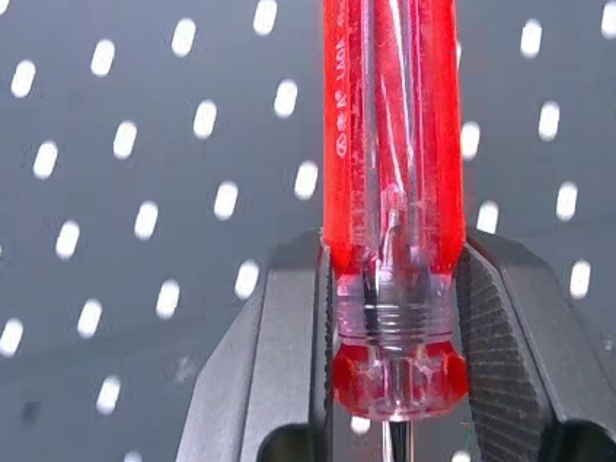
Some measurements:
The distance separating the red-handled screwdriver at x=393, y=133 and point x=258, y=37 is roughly eight centimetres.
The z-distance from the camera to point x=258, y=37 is sixteen centimetres.
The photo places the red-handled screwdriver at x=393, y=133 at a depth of nine centimetres.
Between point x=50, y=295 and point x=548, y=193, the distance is fourteen centimetres.
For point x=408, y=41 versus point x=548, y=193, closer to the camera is point x=408, y=41.
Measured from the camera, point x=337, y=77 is ten centimetres away.
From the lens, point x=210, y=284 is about sixteen centimetres away.
